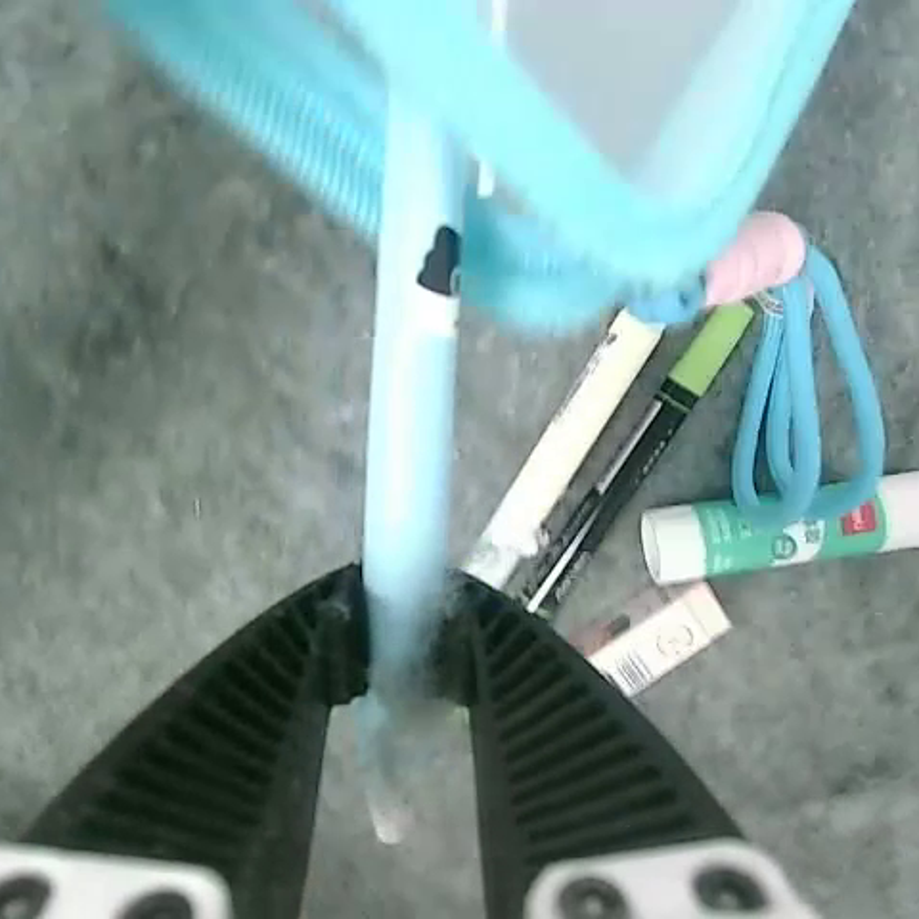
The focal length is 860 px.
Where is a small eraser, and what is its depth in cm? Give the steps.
Location: (657, 638)
Edges: (631, 599), (675, 665)
Apparent size = sqrt((675 - 631)^2 + (665 - 599)^2) = 79 px
Physical size ≈ 2.2 cm
Distance from the camera = focal length * physical size / apparent size = 860 * 2.2 / 79 = 23.9 cm
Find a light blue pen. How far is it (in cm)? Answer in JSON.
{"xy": [410, 385], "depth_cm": 11.7}
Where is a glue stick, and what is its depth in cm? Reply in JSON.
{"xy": [803, 525], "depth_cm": 22.8}
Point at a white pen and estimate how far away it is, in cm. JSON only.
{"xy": [571, 450], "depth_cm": 22.4}
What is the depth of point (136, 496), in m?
0.230
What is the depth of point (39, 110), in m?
0.204
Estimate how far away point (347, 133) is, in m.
0.140
